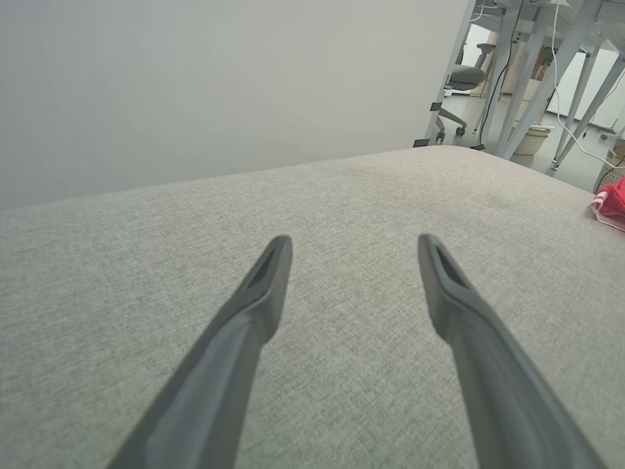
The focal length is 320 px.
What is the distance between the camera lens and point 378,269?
18.4 cm

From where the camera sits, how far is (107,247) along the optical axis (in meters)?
0.17

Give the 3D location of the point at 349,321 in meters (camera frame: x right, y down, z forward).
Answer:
(0.018, 0.041, 0.149)

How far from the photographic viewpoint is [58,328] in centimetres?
12.4

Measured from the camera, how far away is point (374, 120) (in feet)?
1.87

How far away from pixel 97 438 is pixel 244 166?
0.41 meters

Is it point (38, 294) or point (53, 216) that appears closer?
point (38, 294)

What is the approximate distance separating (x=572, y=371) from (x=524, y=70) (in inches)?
52.76

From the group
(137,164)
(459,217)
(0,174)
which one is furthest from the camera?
(137,164)

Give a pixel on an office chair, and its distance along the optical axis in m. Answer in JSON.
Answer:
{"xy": [465, 77], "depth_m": 1.606}

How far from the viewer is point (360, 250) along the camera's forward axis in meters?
0.20

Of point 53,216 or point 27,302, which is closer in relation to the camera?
point 27,302

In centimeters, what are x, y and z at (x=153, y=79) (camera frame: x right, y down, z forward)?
(-17.4, -17.1, 35.2)

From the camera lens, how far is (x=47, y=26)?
0.28 meters

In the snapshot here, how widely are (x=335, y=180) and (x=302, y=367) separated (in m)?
0.19

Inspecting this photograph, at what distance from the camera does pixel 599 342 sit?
0.16 m

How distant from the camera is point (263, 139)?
0.47m

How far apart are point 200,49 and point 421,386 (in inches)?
15.67
